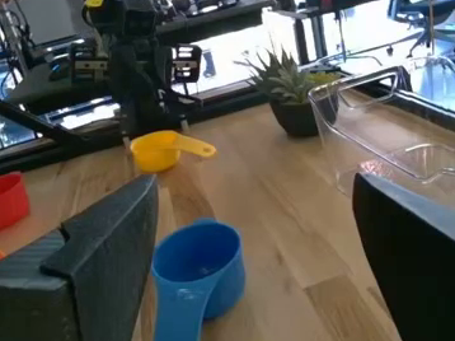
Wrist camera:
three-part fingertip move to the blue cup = 32 millimetres left, 195 millimetres down, 201 millimetres forward
